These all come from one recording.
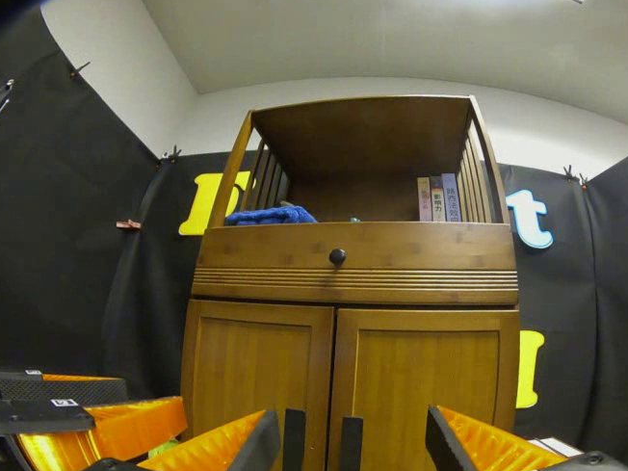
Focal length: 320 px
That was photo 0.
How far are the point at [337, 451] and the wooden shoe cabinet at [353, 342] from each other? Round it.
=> 8 inches.
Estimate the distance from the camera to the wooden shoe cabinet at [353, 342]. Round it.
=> 17 inches.
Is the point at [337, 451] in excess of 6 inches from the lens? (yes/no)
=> Yes.
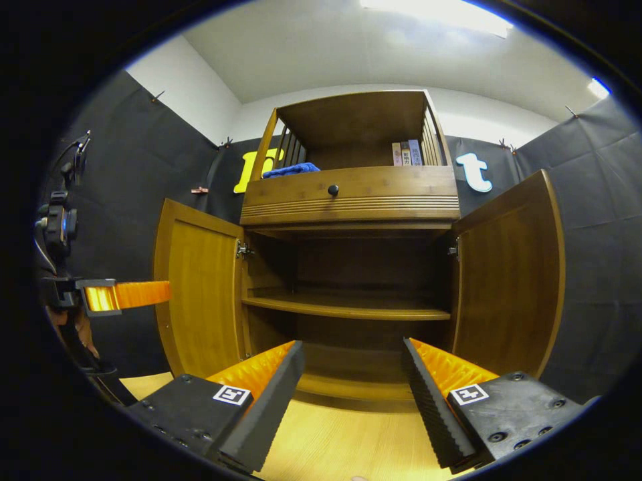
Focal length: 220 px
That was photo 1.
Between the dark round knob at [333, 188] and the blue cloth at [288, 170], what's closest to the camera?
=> The dark round knob.
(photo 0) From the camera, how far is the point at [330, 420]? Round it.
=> 15 inches.
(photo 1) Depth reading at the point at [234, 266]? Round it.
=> 21 inches.
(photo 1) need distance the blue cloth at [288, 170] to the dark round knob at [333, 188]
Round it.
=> 8 inches.
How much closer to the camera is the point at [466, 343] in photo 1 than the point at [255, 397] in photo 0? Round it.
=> 5 inches.
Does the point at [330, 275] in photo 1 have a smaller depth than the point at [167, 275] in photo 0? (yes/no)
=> Yes.
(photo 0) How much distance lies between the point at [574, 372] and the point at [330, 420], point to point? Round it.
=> 40 inches.
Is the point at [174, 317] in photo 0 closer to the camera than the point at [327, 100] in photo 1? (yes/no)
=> No.
